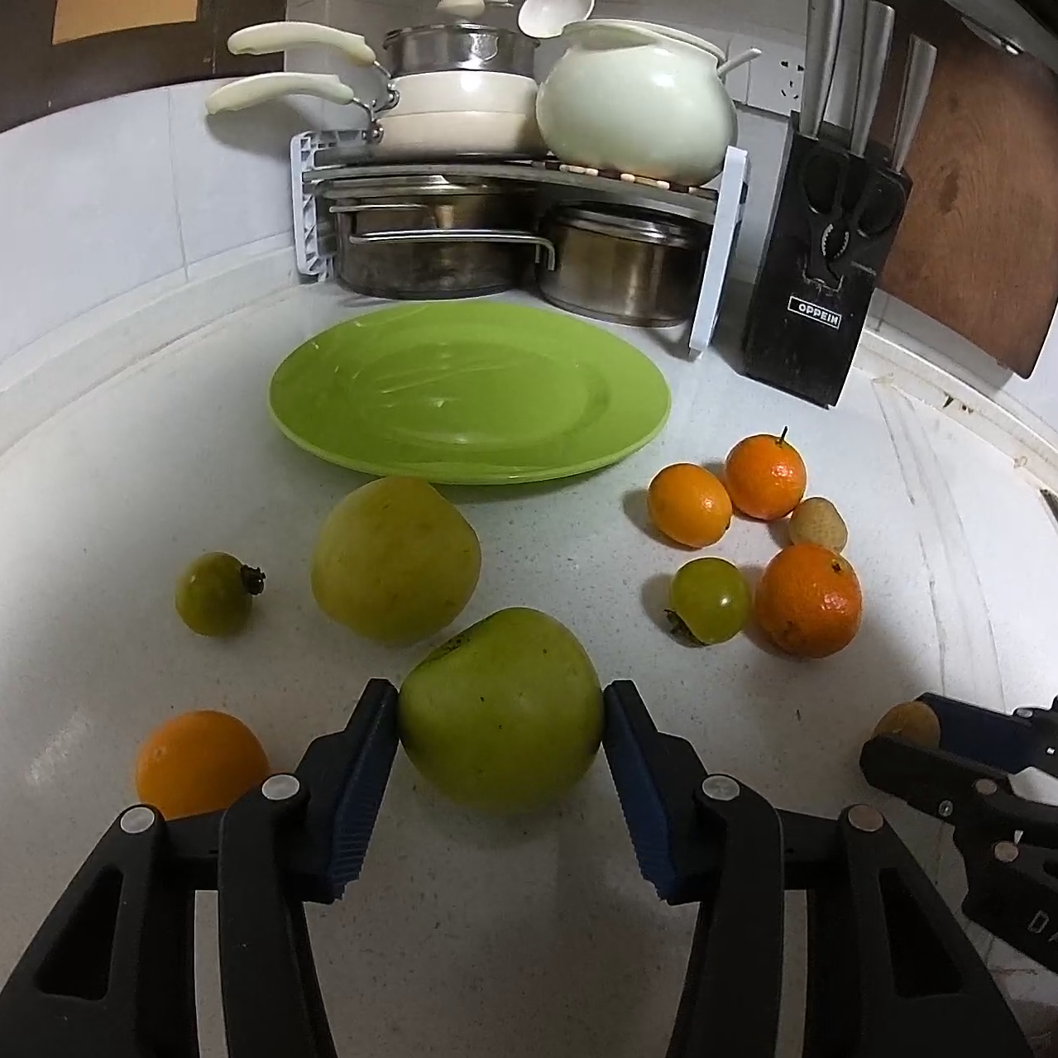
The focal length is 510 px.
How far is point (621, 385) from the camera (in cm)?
27.8
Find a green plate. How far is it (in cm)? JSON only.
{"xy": [457, 394], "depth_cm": 27.3}
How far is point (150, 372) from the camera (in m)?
0.314
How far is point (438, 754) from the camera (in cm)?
10.2
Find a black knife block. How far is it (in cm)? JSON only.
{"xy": [801, 326], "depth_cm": 29.8}
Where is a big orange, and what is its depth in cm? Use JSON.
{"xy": [806, 599], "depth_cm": 14.9}
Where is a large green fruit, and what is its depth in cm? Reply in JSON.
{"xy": [503, 707], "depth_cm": 10.0}
